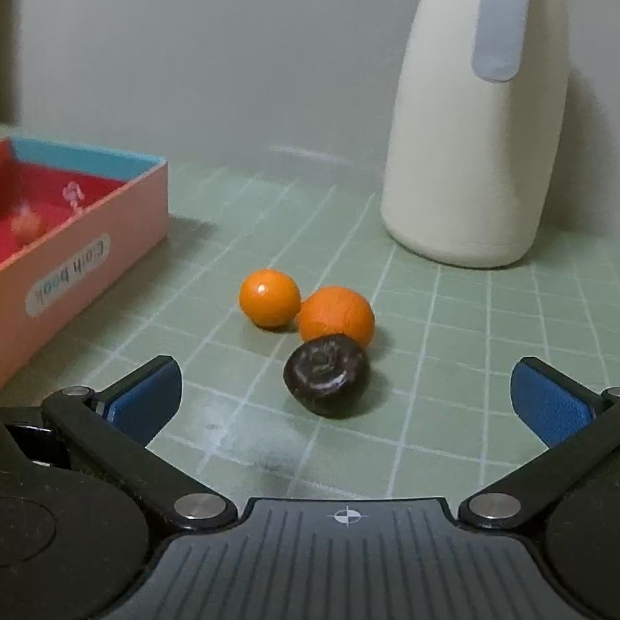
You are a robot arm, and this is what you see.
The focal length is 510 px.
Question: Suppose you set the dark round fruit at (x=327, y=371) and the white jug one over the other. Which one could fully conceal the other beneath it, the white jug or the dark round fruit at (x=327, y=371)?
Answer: the white jug

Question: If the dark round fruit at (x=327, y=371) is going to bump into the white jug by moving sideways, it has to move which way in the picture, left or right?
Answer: right

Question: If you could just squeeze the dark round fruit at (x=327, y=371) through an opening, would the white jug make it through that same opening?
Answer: no

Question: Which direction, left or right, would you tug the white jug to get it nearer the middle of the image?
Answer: left

